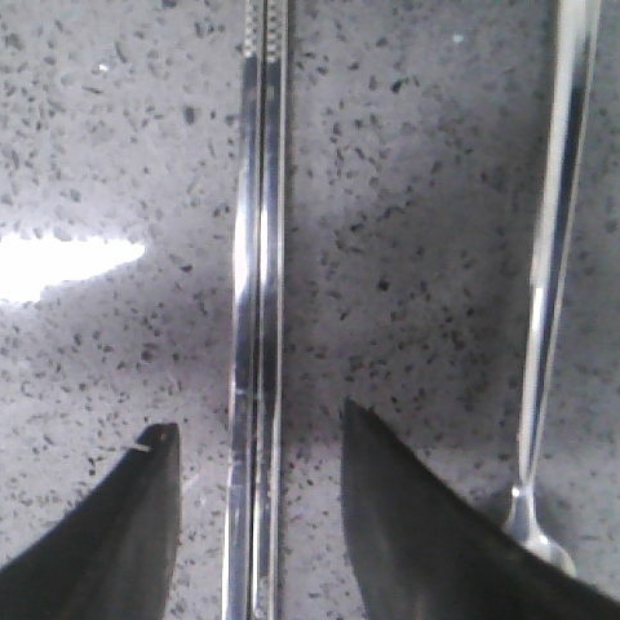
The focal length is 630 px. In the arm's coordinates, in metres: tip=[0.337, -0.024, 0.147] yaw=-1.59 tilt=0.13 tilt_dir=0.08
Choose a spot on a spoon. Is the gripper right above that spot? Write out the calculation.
Spoon: at (576, 29)
Spot straight below the gripper: (269, 400)
Offset right in the picture: about 0.064 m
Offset up in the picture: about 0.078 m
Picture right, in the arm's axes = (cos(yaw), sin(yaw)) = (cos(-1.59), sin(-1.59)) = (-0.019, -1.000)
Picture up, in the arm's axes = (-sin(yaw), cos(yaw)) = (1.000, -0.019)
Move = offset right * picture right + offset up * picture up = 0.064 * (-0.019, -1.000) + 0.078 * (1.000, -0.019) = (0.077, -0.065) m
New position = tip + move = (0.337, -0.024) + (0.077, -0.065) = (0.414, -0.089) m
Distance to move = sqrt(0.077^2 + (-0.065)^2) = 0.101 m
Lined up (within 0.02 m)? 0.101 >= 0.02, so no
